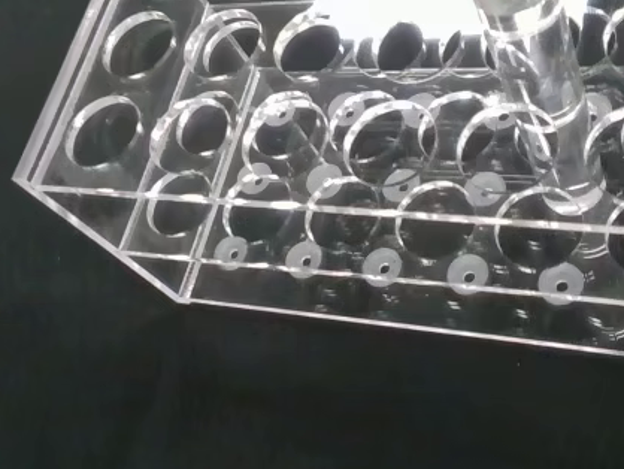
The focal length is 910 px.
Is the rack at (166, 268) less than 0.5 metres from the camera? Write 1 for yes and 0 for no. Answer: 1
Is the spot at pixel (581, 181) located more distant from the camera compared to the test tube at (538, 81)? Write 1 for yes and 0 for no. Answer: 1
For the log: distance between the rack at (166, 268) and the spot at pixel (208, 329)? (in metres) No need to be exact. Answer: approx 0.02 metres
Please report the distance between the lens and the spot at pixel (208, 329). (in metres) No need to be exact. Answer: It's about 0.26 metres away.
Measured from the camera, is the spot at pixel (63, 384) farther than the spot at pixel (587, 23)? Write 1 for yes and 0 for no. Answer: 1
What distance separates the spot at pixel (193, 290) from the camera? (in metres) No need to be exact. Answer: Roughly 0.27 metres from the viewpoint.
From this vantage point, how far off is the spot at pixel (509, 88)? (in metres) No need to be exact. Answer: I'd estimate 0.18 metres.
